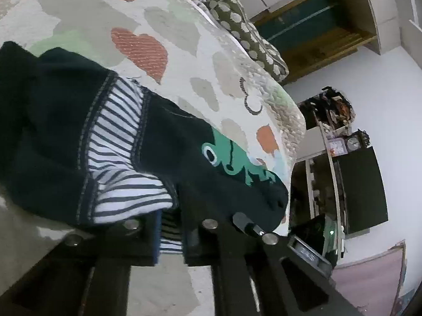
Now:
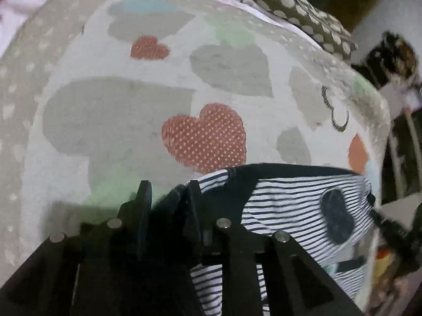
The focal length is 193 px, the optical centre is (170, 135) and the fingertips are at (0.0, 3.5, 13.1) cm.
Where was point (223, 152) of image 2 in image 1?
[148, 59]
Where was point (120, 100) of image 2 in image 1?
[93, 6]
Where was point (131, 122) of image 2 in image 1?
[94, 18]
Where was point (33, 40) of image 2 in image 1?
out of view
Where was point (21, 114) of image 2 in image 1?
out of view
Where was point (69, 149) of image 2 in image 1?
[50, 11]
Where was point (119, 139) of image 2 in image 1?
[83, 21]
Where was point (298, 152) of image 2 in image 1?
[208, 96]
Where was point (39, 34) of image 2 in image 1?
out of view
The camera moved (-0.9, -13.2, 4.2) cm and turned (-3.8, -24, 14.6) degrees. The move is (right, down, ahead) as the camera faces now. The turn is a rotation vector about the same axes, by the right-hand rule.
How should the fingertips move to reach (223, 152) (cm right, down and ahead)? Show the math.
Match in image 1: (148, 59)
Lens distortion: small
Corrected for the turn = (148, 59) rotated by (3.8, 24, -14.6) degrees = (209, 40)
Disparity in y = 40 - 152 = -112 px
Pixels from centre = 40 - 135 = -95 px
Depth = (focal length × move down - pixels from centre × move ahead) / disparity = (193 × (-13.2) - (-95) × 4.2) / (-112) = (-2547.6 - (-399)) / (-112) = -2148.6 / (-112) = 19.2 cm
Right of the camera ≈ 5.5 cm
Down from the camera ≈ 1.7 cm
From the fingertips = (right, down, depth) - fingertips = (5.5, 1.7, 19.2) - (0.0, 3.5, 13.1) = (5.5, -1.8, 6.1) cm
Between the fingers? no
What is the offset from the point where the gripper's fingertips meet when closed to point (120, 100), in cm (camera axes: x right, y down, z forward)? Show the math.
Match in image 1: (93, 6)
Lens distortion: too large to triangulate
Depth ≈ 17.8 cm
Right of the camera ≈ -4.7 cm
Down from the camera ≈ -3.4 cm
From the fingertips = (right, down, depth) - fingertips = (-4.7, -3.4, 17.8) - (0.0, 3.5, 13.1) = (-4.7, -6.9, 4.7) cm
Between the fingers? no
